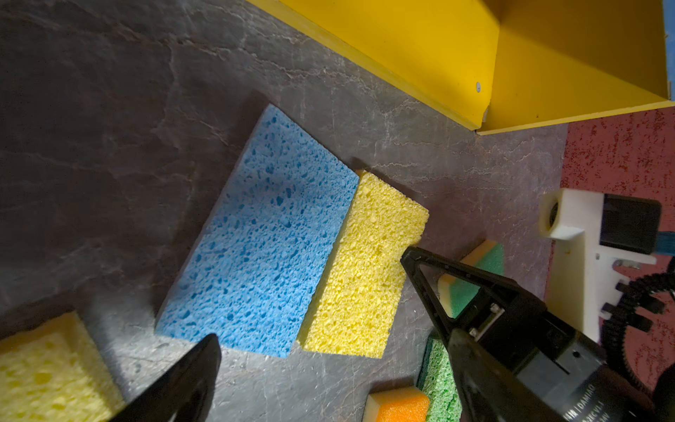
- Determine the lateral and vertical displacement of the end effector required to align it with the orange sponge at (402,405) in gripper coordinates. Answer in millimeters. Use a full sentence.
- The in-plane displacement from the gripper axis to the orange sponge at (402,405) amounts to 59 mm to the right and 152 mm down.
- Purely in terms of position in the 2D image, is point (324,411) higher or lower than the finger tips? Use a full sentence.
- In the 2D image, point (324,411) appears lower than the finger tips.
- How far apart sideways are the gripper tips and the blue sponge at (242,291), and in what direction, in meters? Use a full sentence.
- I need to move sideways to line up with the blue sponge at (242,291), and the move is 0.050 m to the left.
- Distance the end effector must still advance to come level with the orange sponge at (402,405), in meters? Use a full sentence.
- The approach depth from the fingertips to the orange sponge at (402,405) is about 0.052 m.
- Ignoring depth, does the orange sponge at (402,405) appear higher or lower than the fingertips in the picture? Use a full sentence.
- The orange sponge at (402,405) is lower in the picture.
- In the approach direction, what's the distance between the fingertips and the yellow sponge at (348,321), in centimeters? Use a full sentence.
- The yellow sponge at (348,321) lies ahead of the gripper tips, along the gripper axis, by 5.5 cm.
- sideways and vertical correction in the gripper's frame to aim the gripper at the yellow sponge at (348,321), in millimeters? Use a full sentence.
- The sideways and vertical offset from the gripper's axis to the yellow sponge at (348,321) is 9 mm to the right and 56 mm down.
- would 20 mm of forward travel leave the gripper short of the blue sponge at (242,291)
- yep
